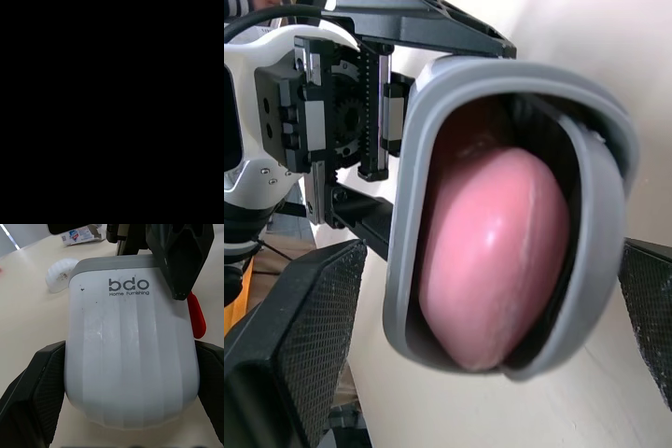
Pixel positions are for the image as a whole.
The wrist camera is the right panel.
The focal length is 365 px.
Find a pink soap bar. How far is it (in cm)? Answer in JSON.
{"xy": [499, 233], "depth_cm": 5.7}
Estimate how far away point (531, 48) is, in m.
0.17
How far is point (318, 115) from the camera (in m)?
0.14
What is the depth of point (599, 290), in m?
0.07
